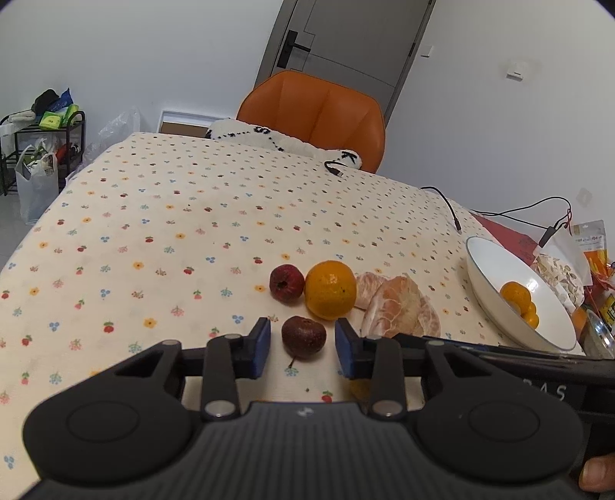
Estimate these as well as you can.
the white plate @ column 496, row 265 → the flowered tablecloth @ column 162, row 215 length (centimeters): 42.8
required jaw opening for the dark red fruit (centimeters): 2.6
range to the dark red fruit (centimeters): 15.5
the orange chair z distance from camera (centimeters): 87.7
